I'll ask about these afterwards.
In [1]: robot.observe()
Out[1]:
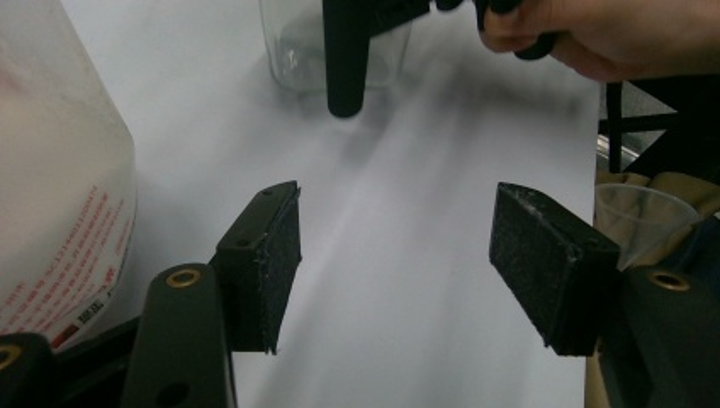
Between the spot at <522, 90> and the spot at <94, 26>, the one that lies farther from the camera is the spot at <522, 90>.
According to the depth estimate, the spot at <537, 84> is 0.278 metres from the camera.
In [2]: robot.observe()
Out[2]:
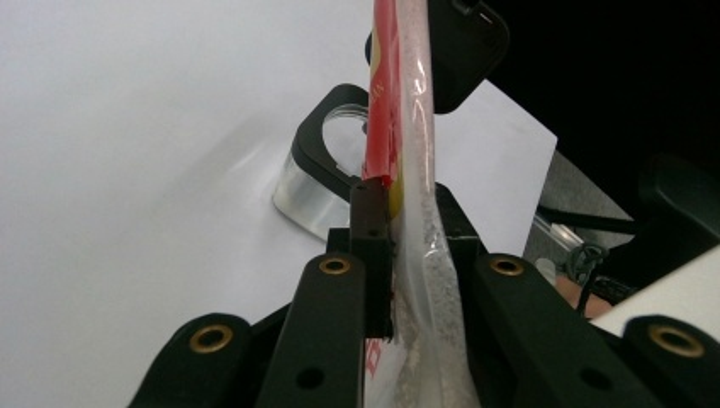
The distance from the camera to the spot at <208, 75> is 0.302 metres.
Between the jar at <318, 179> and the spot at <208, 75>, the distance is 0.160 metres.
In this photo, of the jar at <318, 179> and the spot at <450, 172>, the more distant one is the spot at <450, 172>.
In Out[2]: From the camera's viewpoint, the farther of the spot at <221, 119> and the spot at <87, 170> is the spot at <221, 119>.
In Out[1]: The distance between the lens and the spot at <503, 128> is 0.250 metres.
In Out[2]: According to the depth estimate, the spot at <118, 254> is 0.224 metres from the camera.
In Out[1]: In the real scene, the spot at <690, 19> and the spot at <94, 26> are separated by 0.317 metres, point to point.
